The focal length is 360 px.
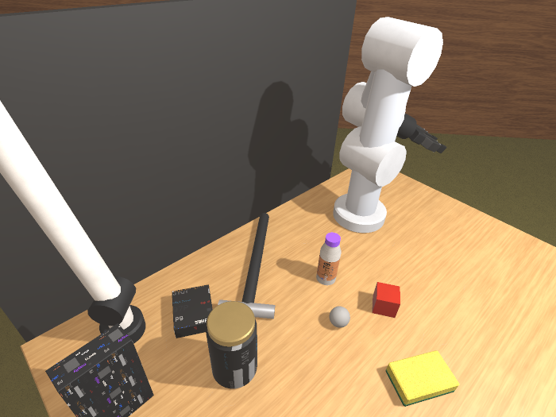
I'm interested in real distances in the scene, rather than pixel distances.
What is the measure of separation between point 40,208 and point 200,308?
328 mm

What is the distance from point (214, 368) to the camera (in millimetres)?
566

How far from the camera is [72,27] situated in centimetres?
60.1

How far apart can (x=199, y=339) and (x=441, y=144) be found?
812mm

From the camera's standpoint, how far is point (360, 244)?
87.6cm

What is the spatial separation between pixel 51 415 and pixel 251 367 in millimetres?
314

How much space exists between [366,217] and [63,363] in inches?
27.36

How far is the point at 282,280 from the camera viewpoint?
776 millimetres

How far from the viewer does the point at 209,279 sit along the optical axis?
77.3 centimetres

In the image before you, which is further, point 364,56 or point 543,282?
point 543,282

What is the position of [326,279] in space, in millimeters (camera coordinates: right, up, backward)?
(103, -154, -759)

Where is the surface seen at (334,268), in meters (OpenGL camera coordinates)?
(0.119, -0.127, -0.741)

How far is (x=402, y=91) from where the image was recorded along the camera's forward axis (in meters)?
0.719

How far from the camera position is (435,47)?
2.224ft

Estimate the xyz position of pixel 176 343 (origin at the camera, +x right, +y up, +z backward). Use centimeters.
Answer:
(-18.4, -24.7, -65.1)

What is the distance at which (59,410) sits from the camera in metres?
0.556

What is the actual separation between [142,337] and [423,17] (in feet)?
8.878

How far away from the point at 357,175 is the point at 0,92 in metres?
0.698

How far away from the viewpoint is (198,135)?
881 millimetres

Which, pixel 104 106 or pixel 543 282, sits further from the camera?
pixel 543 282
